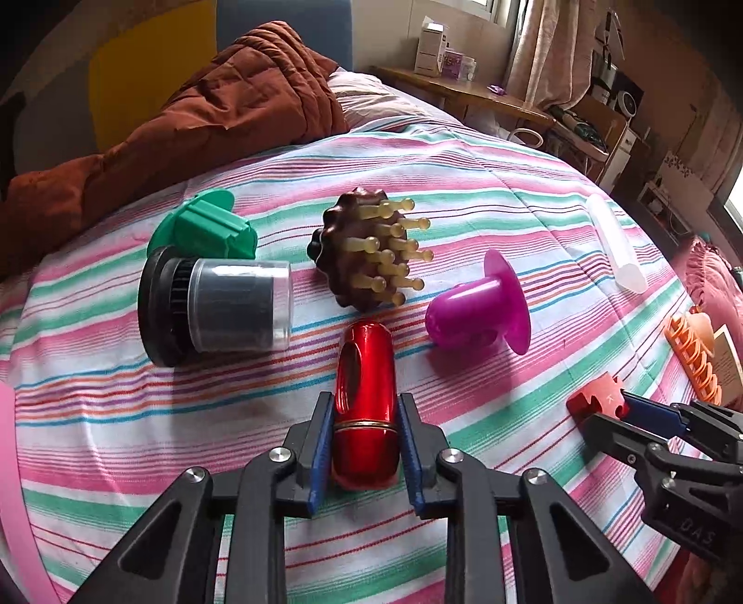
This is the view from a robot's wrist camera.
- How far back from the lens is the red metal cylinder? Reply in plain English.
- From where the picture was taken, the red metal cylinder is about 10.5 cm away.
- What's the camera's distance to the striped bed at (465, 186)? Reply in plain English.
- The z-distance from the camera to the striped bed is 24.7 cm.
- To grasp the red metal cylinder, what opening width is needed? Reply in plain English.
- Side to side, the width of the red metal cylinder is about 2.4 cm.
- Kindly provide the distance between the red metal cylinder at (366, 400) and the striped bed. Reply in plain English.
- As the crow flies, the red metal cylinder to the striped bed is 23.9 cm.
